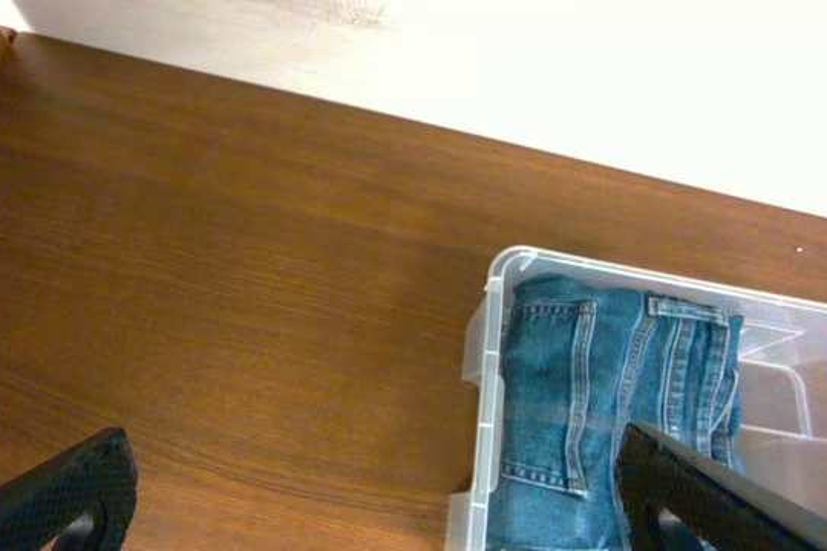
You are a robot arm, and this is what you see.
L/R offset from the fingertips to the blue jeans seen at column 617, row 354 - Right: 0.185 meters.
fingertips to the blue jeans along approach axis - 0.248 meters.
